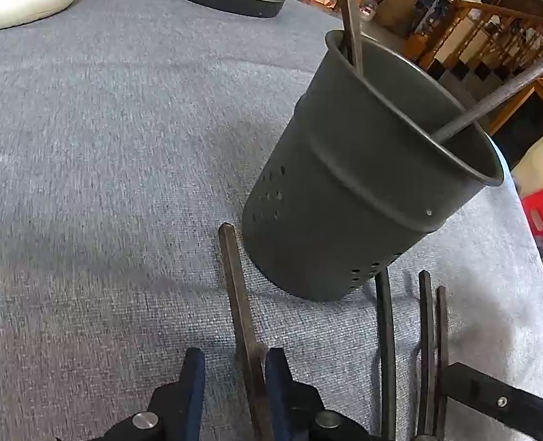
In this picture, how far from the camera is pixel x=68, y=268?

107 millimetres

From this vantage point, how far off is pixel x=3, y=189?

112 millimetres

What's the range from the camera to pixel x=218, y=171?

166 millimetres

Tell me the distance from the viewpoint to pixel x=426, y=123.

128 millimetres

Please tell me the depth of pixel x=169, y=177 as seen from the camera.

152 millimetres

Is it pixel x=271, y=59 or pixel x=291, y=243 that's closer to the camera?

pixel x=291, y=243

Estimate the real-world distance between pixel x=271, y=59 and pixel x=291, y=243.

216 millimetres

